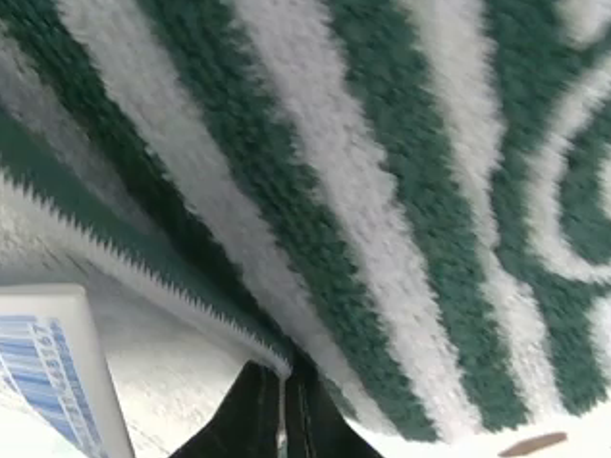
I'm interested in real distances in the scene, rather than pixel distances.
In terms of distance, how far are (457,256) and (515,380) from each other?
52mm

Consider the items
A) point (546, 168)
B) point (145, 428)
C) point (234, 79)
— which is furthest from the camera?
point (145, 428)

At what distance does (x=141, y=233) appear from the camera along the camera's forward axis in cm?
11.3

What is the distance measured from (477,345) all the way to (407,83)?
0.07 meters

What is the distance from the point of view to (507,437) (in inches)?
8.34

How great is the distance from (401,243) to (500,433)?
4.23 inches

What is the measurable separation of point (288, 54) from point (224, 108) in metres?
0.01

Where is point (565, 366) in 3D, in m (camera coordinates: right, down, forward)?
(0.058, 0.031, 0.167)

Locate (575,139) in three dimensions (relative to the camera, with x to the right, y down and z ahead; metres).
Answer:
(0.040, -0.013, 0.114)

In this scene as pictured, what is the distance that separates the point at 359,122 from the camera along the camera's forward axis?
10.4 centimetres

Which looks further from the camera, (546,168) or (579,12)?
(546,168)

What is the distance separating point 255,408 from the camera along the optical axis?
11.0 cm

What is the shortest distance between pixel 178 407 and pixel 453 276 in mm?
64

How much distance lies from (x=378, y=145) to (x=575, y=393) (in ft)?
0.34

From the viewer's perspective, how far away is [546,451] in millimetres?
225

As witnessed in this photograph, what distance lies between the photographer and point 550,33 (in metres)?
0.10

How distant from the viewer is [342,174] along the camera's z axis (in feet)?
0.36

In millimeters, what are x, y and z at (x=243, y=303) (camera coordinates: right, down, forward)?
(-11, 13, 129)

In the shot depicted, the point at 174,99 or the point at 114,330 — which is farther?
the point at 114,330

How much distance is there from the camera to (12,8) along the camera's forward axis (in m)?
0.08

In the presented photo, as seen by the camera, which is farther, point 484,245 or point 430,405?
point 430,405

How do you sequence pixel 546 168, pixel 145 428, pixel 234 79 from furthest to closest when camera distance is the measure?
pixel 145 428, pixel 546 168, pixel 234 79

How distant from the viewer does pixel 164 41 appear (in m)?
0.09
